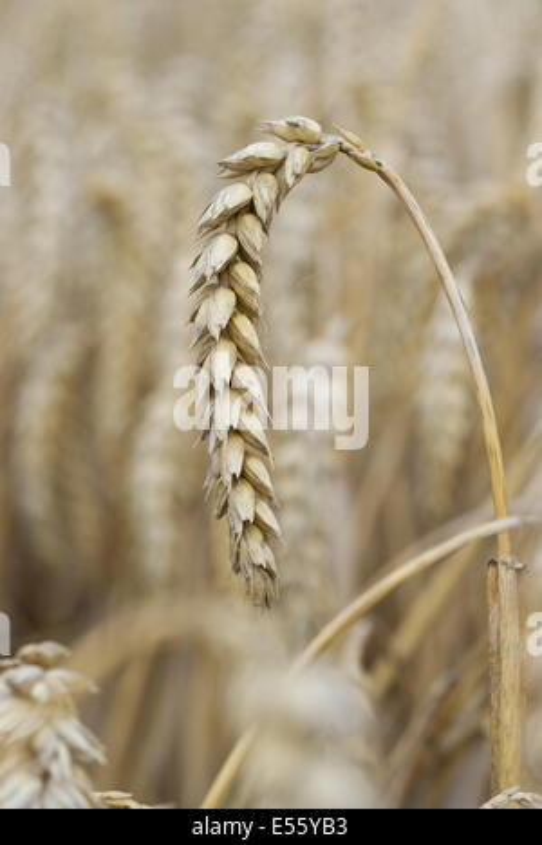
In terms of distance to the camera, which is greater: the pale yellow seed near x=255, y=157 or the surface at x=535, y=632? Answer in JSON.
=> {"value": "surface at x=535, y=632"}
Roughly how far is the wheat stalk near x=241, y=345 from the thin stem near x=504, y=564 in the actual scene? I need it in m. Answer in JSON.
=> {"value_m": 0.063}
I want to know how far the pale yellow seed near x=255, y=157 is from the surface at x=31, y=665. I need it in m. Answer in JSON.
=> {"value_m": 0.113}
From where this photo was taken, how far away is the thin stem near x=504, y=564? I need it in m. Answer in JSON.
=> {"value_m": 0.282}
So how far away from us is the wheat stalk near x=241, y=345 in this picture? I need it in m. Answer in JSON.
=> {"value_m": 0.273}
